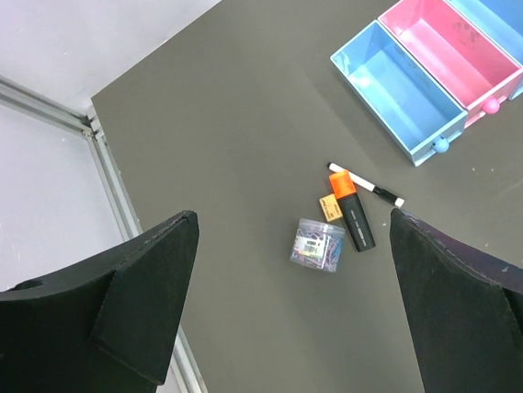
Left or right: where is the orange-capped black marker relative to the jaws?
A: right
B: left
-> A
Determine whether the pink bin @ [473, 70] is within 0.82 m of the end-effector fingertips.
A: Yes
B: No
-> A
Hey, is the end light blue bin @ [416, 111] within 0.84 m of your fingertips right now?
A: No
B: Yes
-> B
